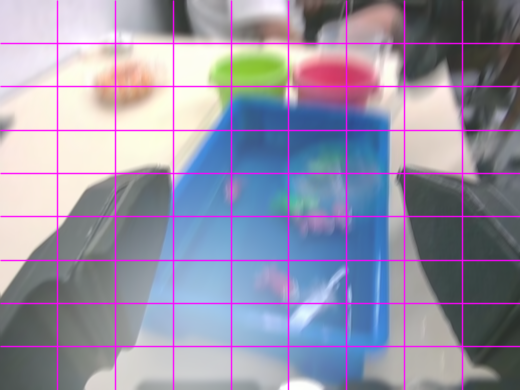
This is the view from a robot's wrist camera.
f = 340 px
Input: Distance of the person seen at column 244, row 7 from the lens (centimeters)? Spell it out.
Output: eighty-five centimetres
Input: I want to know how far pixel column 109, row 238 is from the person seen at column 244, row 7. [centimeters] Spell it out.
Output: ninety-three centimetres
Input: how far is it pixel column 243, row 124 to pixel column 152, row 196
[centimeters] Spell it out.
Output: thirty-seven centimetres
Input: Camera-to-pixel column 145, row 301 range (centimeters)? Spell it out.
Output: eight centimetres
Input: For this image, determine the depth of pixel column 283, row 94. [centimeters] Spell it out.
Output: forty-nine centimetres
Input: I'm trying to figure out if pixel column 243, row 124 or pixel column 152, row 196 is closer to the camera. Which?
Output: pixel column 152, row 196
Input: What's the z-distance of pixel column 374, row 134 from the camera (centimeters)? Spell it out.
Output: forty centimetres
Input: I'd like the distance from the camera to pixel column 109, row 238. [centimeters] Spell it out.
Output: six centimetres
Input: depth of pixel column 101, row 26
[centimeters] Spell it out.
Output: eighty centimetres
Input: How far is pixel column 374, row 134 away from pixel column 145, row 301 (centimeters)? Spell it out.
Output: thirty-seven centimetres
